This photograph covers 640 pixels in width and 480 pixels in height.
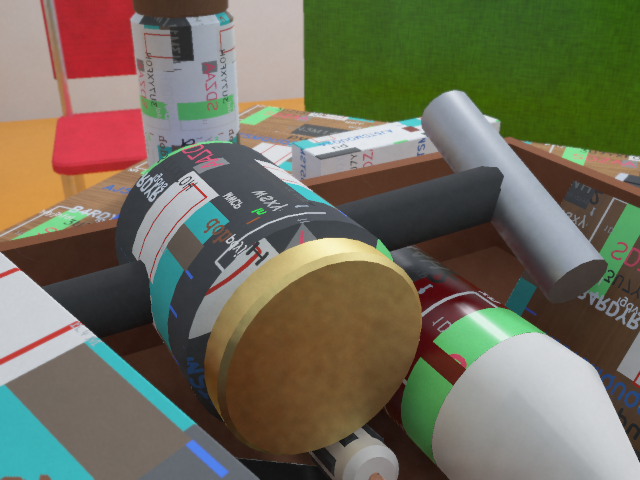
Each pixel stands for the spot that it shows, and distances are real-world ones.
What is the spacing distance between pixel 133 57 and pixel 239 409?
1.81 m

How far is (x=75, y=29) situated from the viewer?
1.80 m

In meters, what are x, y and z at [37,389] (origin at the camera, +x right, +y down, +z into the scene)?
(-0.056, 0.029, 0.134)

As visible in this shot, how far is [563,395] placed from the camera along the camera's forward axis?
0.747 feet

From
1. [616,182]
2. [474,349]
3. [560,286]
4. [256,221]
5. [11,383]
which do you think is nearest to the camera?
[11,383]

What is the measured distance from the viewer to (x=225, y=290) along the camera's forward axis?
213 mm

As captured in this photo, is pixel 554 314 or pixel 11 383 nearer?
pixel 11 383

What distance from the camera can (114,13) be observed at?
1809 mm

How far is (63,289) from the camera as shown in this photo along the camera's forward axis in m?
0.25

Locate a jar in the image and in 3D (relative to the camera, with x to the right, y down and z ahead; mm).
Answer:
[269, 297], at (-15, 17, 202)

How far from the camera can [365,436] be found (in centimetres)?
24.7

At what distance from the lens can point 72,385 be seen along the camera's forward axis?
13.6 cm

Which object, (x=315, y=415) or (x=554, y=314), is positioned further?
(x=554, y=314)

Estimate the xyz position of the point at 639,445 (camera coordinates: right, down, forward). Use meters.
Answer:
(0.122, 0.079, 0.261)

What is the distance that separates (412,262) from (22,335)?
0.18m

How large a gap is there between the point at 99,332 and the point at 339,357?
9.0 cm

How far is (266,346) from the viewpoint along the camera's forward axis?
0.683 ft

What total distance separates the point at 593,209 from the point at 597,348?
0.201 ft
